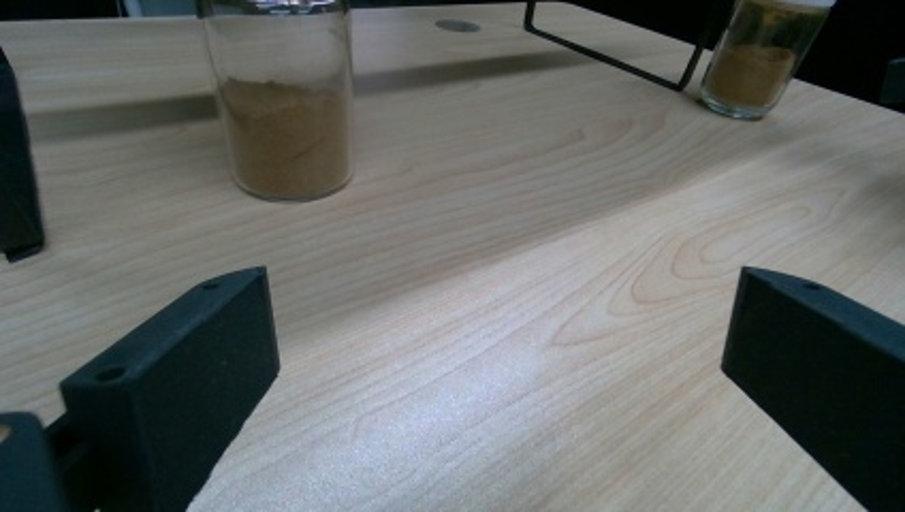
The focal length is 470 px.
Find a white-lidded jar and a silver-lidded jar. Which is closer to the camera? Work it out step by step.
White-lidded jar: at (765, 54), depth ≈ 32.2 cm
Silver-lidded jar: at (289, 105), depth ≈ 18.2 cm
Depths: 18.2 < 32.2
Answer: silver-lidded jar
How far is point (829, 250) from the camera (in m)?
0.223
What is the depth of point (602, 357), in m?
0.154
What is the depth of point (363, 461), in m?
0.118
